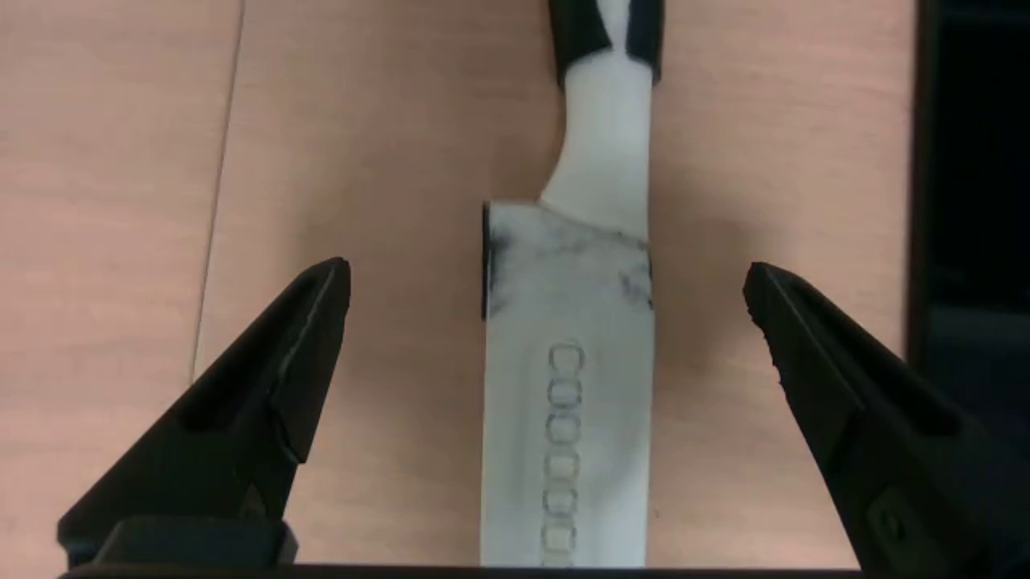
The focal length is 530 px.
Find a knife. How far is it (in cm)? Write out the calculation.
Location: (567, 262)
Opposite edges: (484, 280), (650, 285)
Apparent size = √((650 − 484)² + (285 − 280)²) = 166 px
Actual size ≈ 4.4 cm
Depth = focal length × actual size / apparent size = 530 × 4.4 / 166 = 14.0 cm
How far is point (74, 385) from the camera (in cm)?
15.8
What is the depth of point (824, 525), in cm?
15.7
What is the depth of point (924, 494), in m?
0.071
